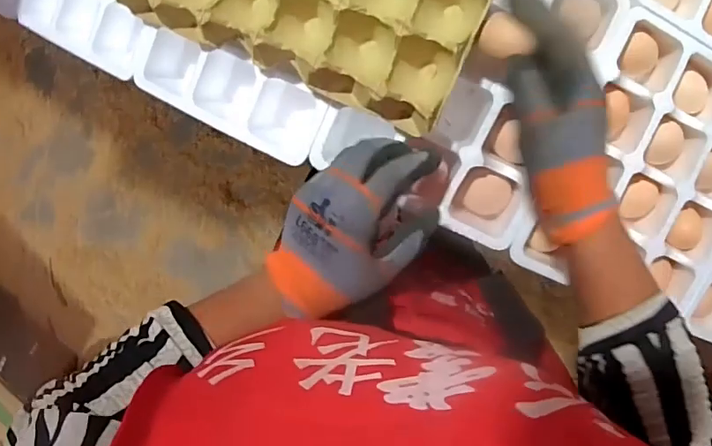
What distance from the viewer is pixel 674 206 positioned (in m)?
0.41

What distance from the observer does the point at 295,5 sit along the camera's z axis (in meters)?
0.41

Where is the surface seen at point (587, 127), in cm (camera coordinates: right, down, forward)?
(14.6, -6.1, 31.8)

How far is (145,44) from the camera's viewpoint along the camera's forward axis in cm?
44.6

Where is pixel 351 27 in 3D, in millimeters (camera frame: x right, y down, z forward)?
(-7, -150, 402)

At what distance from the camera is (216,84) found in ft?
1.67

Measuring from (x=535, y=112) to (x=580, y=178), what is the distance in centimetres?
5.1

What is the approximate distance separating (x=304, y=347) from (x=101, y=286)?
4.734 feet

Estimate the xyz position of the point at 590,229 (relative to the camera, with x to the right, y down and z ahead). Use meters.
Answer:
(0.149, 0.005, 0.323)

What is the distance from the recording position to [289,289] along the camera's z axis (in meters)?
0.37

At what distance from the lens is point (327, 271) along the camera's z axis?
0.37m

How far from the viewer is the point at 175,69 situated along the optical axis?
19.96 inches

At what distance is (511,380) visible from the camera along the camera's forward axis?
0.27 metres

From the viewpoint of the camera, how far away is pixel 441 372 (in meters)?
0.27
